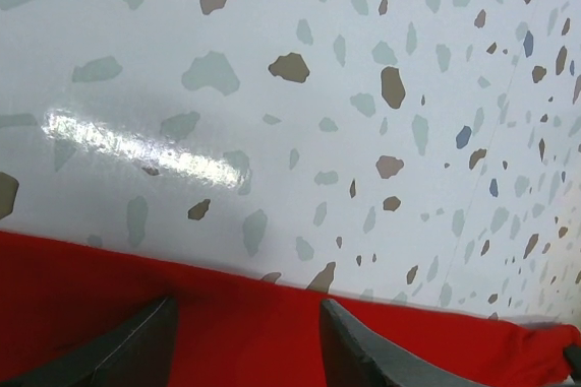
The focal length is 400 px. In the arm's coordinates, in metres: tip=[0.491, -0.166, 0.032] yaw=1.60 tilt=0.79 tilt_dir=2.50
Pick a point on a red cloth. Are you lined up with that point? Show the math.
Red cloth: at (22, 299)
Spot straight below the gripper: (226, 292)
Gap right in the picture ≈ -0.071 m
Gap up in the picture ≈ 0.011 m
Picture right, in the arm's axes = (cos(yaw), sin(yaw)) = (cos(1.60), sin(1.60)) = (-0.029, 1.000)
Picture up, in the arm's axes = (-sin(yaw), cos(yaw)) = (-1.000, -0.029)
Move = gap right × picture right + gap up × picture up = -0.071 × (-0.029, 1.000) + 0.011 × (-1.000, -0.029) = (-0.009, -0.071) m
Target = tip + move = (0.491, -0.166) + (-0.009, -0.071) = (0.482, -0.237) m
Length of the move = √((-0.009)² + (-0.071)²) = 0.072 m
Lined up (within 0.02 m)? 0.072 ≥ 0.02, so no
